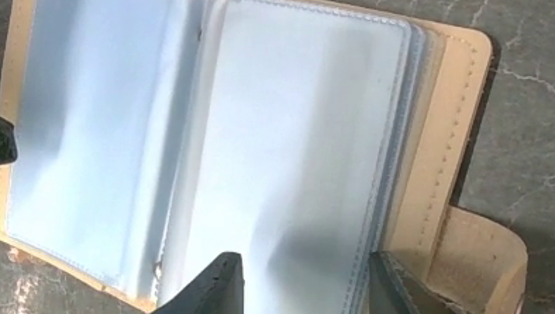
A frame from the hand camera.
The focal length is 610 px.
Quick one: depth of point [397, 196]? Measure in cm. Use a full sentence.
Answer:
The z-distance from the camera to point [397, 196] is 14.7 centimetres.
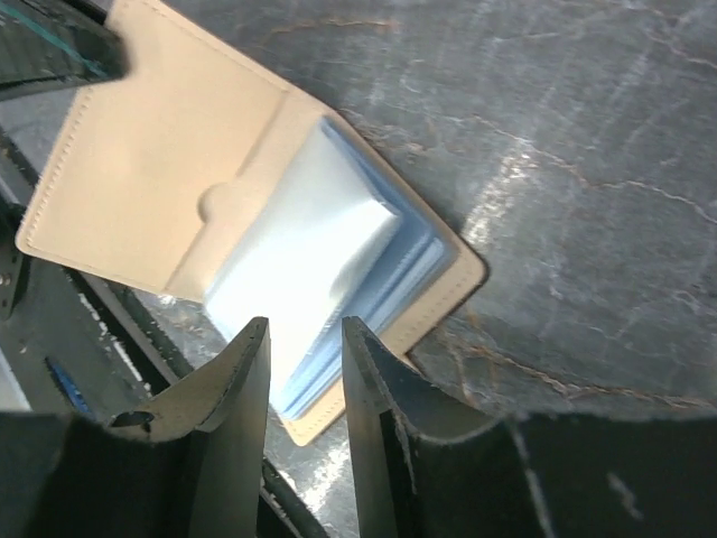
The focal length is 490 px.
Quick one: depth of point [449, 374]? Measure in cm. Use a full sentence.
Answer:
The z-distance from the camera to point [449, 374] is 15.9 centimetres.
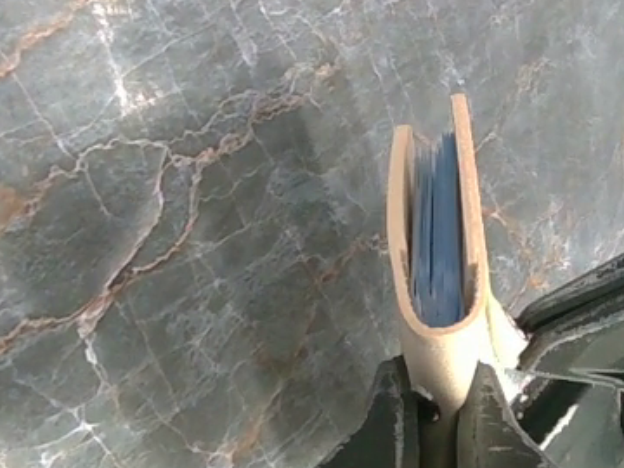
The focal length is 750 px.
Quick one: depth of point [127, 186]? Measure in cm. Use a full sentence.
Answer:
The z-distance from the camera to point [127, 186] is 15.8 centimetres.
